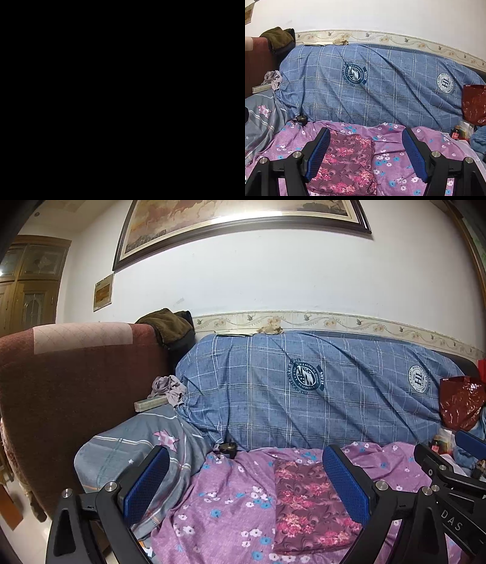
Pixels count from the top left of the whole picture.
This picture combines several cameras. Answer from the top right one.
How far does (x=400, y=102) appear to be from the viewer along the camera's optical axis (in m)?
0.660

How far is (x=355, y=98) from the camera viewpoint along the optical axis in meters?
0.680

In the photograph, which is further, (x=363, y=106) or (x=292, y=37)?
(x=292, y=37)

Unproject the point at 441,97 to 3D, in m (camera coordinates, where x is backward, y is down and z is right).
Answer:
(-0.647, -0.002, 0.453)

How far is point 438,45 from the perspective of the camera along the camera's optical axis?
814 millimetres

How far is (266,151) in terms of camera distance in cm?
36.7

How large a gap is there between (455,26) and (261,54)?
158.8cm

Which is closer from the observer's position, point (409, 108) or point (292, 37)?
point (409, 108)

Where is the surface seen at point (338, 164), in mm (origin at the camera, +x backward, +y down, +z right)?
(-373, 226, -92)

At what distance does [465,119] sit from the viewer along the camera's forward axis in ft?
1.958

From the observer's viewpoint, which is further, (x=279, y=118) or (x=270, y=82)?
(x=270, y=82)

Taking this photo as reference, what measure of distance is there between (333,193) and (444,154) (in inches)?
18.78

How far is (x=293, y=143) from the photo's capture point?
463 mm

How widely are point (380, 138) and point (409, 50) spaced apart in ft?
1.957

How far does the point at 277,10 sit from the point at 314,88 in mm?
1075

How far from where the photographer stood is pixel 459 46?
0.799m

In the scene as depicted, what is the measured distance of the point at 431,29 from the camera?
797mm
